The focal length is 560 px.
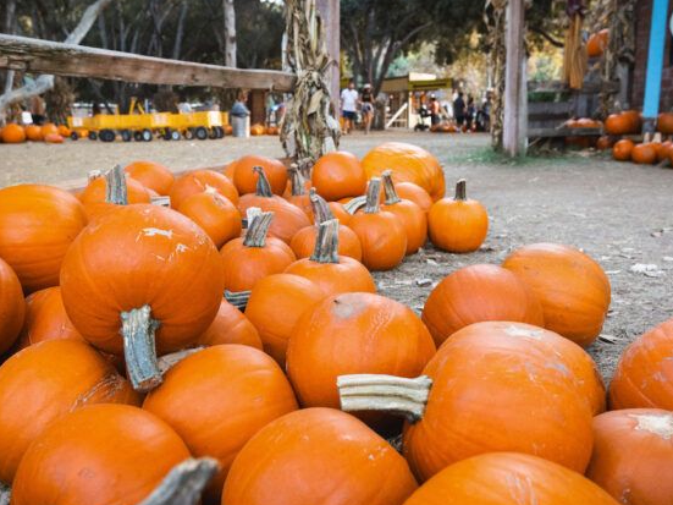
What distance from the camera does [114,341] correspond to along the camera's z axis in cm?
145

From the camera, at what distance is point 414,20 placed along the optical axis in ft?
90.3

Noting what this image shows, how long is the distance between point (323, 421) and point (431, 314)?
915 millimetres

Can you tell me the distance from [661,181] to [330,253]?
6.72 meters

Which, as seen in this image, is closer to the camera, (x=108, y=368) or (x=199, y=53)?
(x=108, y=368)

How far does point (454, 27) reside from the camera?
24698mm

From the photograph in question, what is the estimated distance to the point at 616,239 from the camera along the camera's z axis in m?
4.32

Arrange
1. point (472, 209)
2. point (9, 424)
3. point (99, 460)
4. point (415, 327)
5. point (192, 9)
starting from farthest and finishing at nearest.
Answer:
point (192, 9) > point (472, 209) > point (415, 327) > point (9, 424) > point (99, 460)

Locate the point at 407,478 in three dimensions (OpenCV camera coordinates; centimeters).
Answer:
(14, 45, 111)

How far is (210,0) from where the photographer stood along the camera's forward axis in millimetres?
30282

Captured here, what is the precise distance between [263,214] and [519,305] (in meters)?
1.17

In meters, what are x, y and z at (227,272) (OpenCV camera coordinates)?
(-0.47, 0.09, 2.42)

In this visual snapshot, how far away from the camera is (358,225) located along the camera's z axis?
10.9 ft

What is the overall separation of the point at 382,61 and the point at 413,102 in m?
6.49

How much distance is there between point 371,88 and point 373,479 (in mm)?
29468

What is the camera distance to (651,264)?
3.54 meters

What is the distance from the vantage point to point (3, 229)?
6.54ft

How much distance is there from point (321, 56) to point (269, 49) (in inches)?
1189

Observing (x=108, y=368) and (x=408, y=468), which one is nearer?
(x=408, y=468)

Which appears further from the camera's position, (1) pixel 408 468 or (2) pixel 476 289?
(2) pixel 476 289

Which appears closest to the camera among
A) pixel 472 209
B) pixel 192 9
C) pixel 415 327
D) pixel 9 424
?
pixel 9 424

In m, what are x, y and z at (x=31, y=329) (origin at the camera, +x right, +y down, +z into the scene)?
(-1.00, 0.25, 1.78)

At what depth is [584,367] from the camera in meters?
1.46
